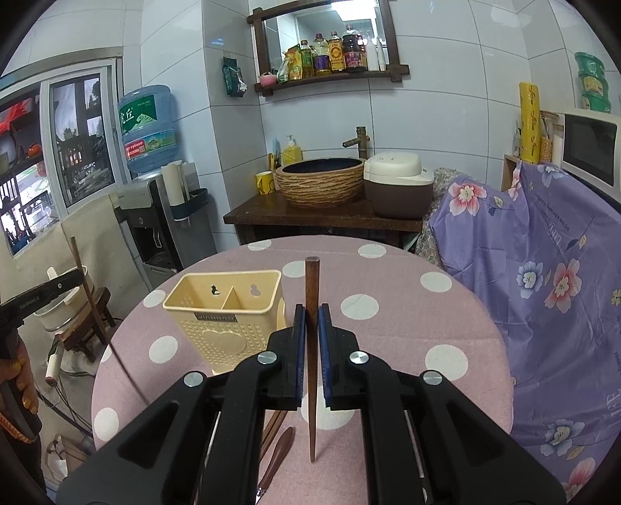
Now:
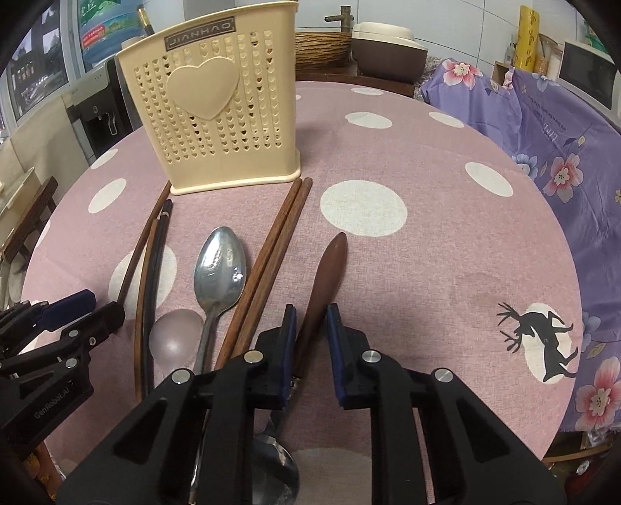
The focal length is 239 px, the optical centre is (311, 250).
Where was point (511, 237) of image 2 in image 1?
hidden
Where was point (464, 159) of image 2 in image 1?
[431, 345]
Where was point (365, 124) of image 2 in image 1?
[354, 314]
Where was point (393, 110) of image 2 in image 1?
[388, 280]
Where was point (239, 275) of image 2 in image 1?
hidden
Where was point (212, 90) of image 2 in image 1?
[231, 344]
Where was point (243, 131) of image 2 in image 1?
hidden
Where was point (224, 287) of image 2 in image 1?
hidden
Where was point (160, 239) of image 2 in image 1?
hidden
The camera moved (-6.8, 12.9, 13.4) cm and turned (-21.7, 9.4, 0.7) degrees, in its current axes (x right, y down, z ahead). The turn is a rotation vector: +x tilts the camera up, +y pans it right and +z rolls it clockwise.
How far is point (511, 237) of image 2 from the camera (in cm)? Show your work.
Match in image 1: hidden, so can't triangulate
Estimated depth ≈ 16.5 cm
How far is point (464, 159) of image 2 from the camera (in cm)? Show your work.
Match in image 1: (431, 345)
Lens distortion: too large to triangulate
Estimated depth ≈ 24.7 cm
